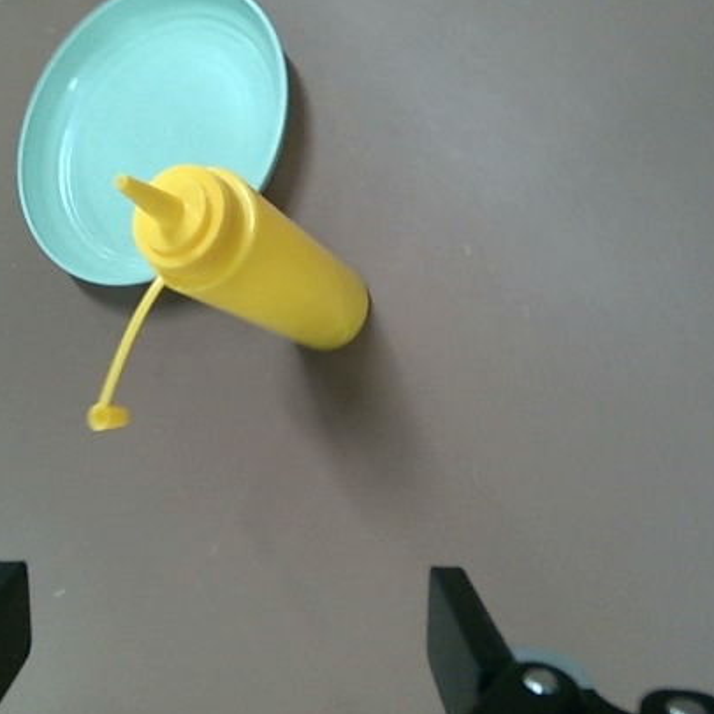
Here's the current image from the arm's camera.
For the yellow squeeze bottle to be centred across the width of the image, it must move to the right.
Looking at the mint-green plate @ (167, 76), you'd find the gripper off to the right in this shot.
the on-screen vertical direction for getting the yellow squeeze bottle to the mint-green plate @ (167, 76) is up
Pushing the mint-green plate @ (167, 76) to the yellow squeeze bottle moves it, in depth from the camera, closer
